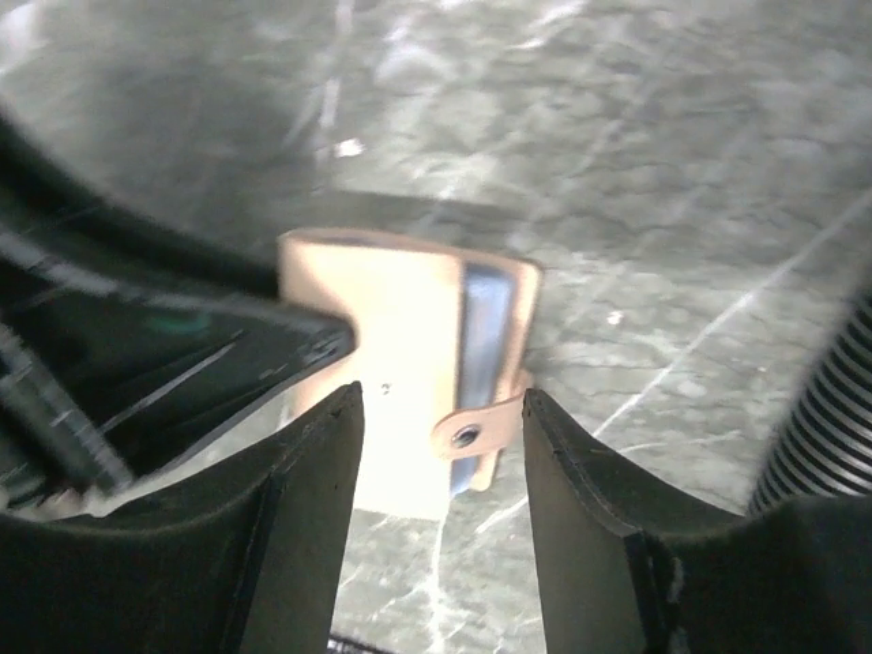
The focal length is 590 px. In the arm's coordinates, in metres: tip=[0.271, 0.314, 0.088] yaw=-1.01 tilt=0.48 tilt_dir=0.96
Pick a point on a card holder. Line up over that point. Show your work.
Card holder: at (417, 292)
Where the gripper would land: (479, 313)
Error right in the image ~ -0.019 m
Error up in the image ~ 0.009 m
Image right, in the arm's axes = (cos(yaw), sin(yaw)) = (cos(-1.01), sin(-1.01)) = (0.532, -0.847)
Image up, in the arm's axes = (-sin(yaw), cos(yaw)) = (0.847, 0.532)
Move = error right * image right + error up * image up = -0.019 * (0.532, -0.847) + 0.009 * (0.847, 0.532) = (-0.002, 0.021) m
Target = tip + move = (0.271, 0.314) + (-0.002, 0.021) = (0.269, 0.335) m
Distance to move = sqrt((-0.002)**2 + 0.021**2) = 0.021 m
Lined up before the move (within 0.02 m)? 0.021 >= 0.02, so no
